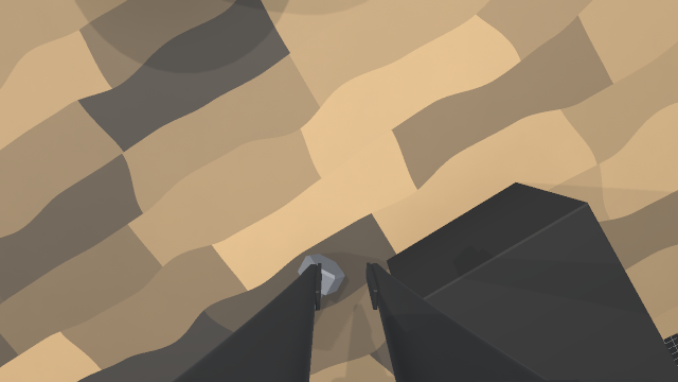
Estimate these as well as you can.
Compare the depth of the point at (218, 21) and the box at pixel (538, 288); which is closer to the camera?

box at pixel (538, 288)

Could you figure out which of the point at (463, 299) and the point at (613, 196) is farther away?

point at (613, 196)

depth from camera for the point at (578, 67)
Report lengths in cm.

20.2

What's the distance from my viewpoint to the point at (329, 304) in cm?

23.2

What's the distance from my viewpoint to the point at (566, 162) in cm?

21.2

